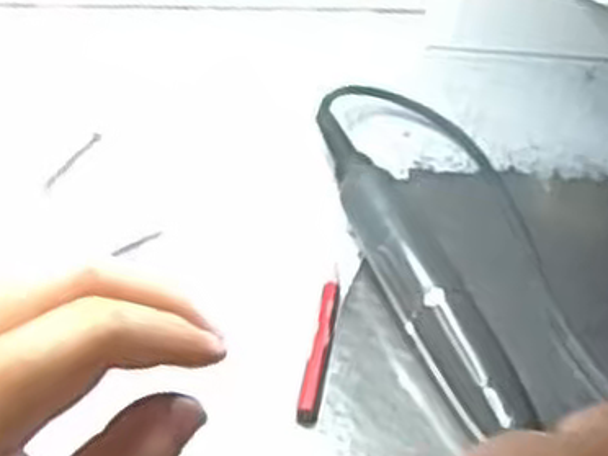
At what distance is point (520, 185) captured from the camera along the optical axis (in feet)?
1.724

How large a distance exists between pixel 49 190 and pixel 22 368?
22.7 cm

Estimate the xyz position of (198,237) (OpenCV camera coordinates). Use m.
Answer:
(-0.043, 0.004, 0.493)

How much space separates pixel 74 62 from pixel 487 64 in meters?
0.206

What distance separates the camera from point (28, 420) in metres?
0.301

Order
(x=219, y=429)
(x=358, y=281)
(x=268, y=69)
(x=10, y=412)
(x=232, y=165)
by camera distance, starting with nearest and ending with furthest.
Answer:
(x=10, y=412) → (x=219, y=429) → (x=358, y=281) → (x=232, y=165) → (x=268, y=69)

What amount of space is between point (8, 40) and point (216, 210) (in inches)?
6.65

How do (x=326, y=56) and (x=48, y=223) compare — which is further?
(x=326, y=56)

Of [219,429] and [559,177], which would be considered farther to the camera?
[559,177]

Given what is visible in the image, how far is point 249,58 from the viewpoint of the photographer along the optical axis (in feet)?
1.957

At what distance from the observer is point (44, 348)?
298 mm

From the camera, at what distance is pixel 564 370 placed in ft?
1.445

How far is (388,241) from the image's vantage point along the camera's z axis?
0.459 meters

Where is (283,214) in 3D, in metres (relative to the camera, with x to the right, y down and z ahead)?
(-0.009, -0.006, 0.506)

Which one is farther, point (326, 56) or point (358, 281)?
point (326, 56)

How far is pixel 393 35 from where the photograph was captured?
2.019ft

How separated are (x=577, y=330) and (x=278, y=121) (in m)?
0.178

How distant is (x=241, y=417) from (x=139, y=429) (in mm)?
98

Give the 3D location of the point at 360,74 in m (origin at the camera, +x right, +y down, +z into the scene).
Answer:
(0.028, -0.077, 0.591)

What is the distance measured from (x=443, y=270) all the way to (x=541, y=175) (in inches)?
4.28

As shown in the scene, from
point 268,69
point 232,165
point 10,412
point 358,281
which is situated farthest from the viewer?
point 268,69

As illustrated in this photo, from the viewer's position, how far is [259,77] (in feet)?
1.912

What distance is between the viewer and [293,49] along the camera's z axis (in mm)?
603
